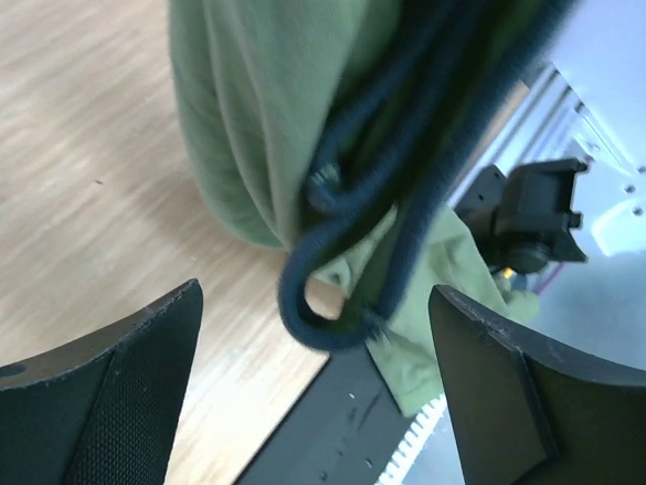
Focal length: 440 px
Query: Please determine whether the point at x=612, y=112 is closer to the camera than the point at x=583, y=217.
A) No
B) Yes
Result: A
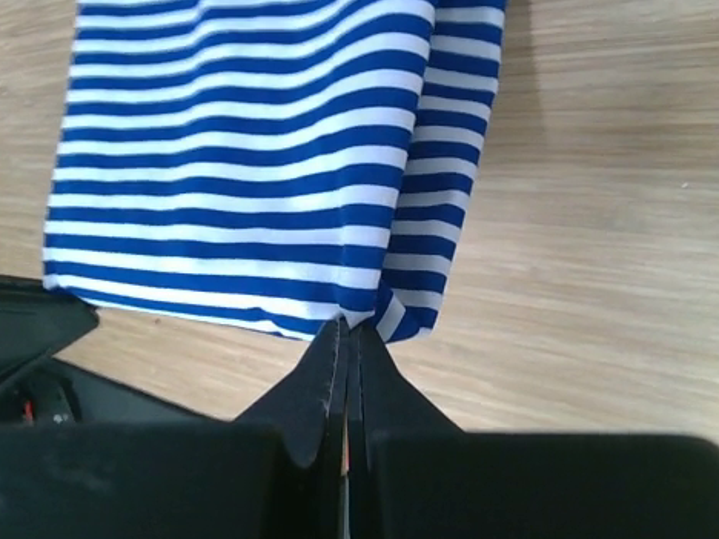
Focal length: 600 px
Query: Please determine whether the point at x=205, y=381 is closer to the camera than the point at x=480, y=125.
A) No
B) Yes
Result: A
